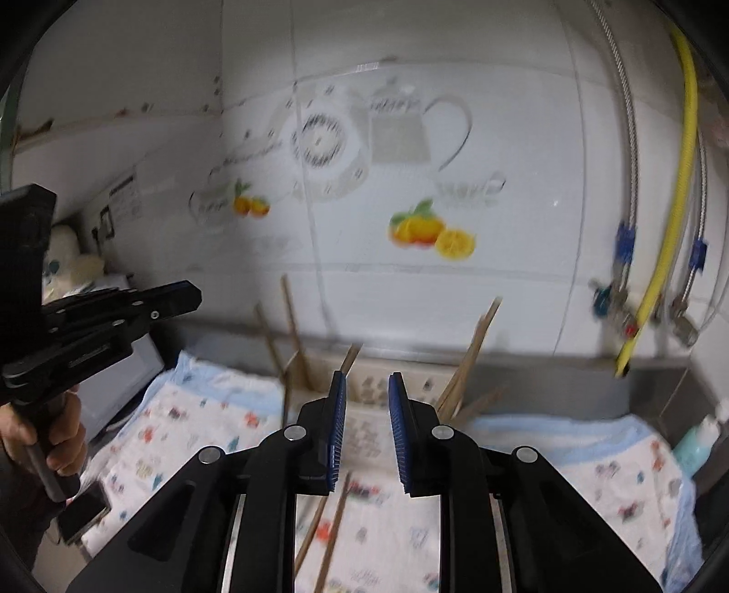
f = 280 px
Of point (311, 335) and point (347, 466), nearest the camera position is point (347, 466).
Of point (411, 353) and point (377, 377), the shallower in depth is point (377, 377).
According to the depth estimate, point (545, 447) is 30.5 centimetres from the camera.
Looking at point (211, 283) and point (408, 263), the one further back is point (211, 283).
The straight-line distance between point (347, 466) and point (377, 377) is 13.6 centimetres.
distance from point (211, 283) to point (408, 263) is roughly 34.7 centimetres
